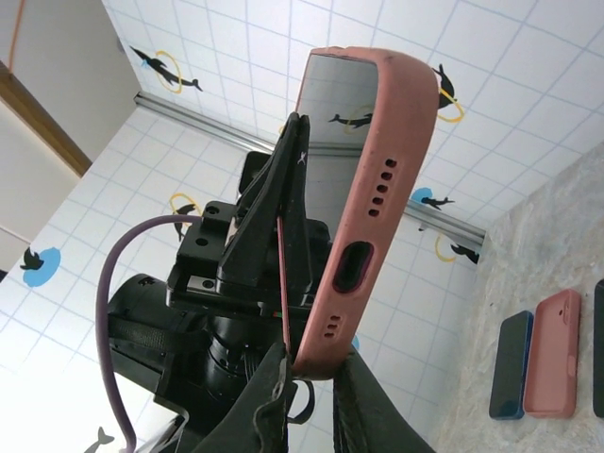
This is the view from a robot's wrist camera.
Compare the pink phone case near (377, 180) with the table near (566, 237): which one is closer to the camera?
The pink phone case is closest.
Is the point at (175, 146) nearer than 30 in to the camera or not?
no
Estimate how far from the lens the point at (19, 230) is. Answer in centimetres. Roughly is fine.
The depth is 210 cm.
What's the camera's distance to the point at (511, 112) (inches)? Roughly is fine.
I'd estimate 23 in.
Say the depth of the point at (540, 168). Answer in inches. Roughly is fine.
It's roughly 25 in from the lens.
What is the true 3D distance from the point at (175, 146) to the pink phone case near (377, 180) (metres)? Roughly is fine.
Estimated: 0.97 m.
